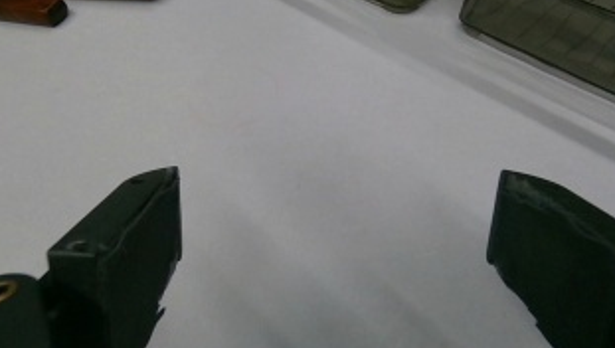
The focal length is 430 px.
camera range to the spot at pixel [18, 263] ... 137 mm
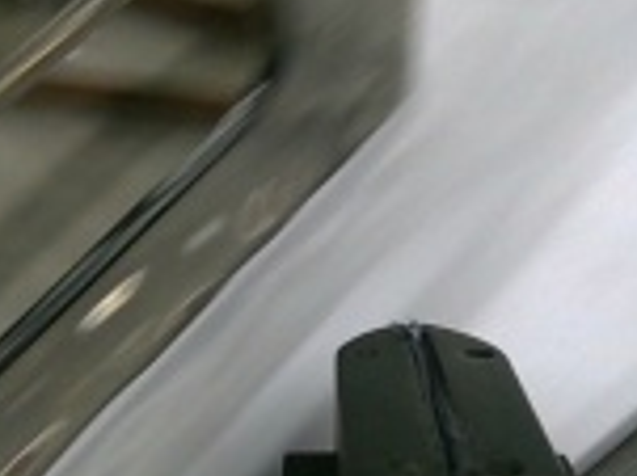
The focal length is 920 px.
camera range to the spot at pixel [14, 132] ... 152 mm
